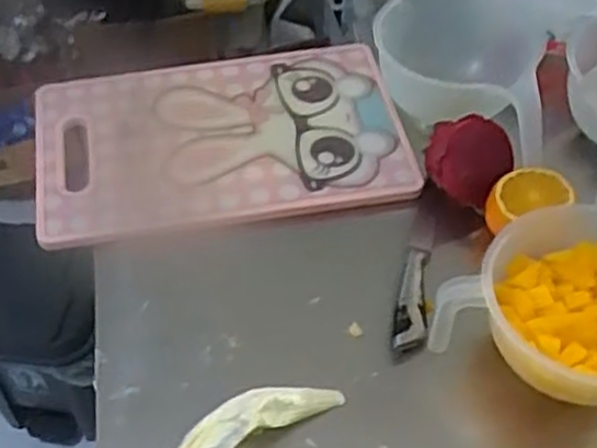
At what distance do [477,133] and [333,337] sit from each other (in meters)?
0.228

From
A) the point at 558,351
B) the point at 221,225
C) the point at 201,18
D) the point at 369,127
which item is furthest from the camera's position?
the point at 201,18

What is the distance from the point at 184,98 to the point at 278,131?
0.110 m

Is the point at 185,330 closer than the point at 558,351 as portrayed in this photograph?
No

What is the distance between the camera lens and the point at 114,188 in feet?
2.475

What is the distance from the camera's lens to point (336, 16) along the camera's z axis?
176.0 cm

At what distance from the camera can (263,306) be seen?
2.272 feet

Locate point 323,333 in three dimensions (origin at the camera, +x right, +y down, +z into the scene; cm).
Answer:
(1.9, 9.0, 67.9)

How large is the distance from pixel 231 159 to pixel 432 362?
10.72 inches

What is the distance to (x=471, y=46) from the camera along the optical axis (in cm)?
85.8

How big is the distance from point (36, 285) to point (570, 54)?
75.8 centimetres

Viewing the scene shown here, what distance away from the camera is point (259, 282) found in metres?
0.707

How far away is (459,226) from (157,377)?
0.310 metres

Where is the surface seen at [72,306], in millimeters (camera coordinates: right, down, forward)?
(-317, 115, 1130)

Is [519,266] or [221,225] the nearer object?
[519,266]

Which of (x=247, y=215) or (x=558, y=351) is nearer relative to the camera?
(x=558, y=351)

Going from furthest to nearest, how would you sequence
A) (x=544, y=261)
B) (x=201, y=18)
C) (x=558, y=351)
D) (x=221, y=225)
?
(x=201, y=18) > (x=221, y=225) > (x=544, y=261) > (x=558, y=351)

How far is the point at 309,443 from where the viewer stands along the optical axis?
24.38 inches

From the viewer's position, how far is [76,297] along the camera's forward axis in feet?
3.718

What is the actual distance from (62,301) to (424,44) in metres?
0.616

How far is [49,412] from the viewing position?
133.1cm

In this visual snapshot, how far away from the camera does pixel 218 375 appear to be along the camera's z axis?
660mm

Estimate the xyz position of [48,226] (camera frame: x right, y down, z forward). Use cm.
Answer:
(-23.0, 0.2, 74.3)
